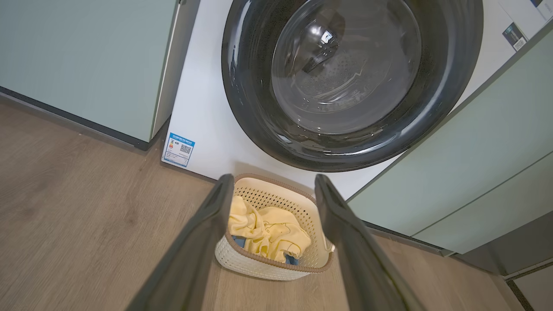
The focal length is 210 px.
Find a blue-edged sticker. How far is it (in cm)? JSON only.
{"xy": [179, 148], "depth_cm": 58.8}
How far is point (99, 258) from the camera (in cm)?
42.1
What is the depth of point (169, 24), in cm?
39.2
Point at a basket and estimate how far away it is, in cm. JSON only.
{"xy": [265, 192], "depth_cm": 63.4}
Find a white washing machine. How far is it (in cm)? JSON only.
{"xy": [323, 80], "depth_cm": 47.9}
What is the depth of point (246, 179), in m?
0.59
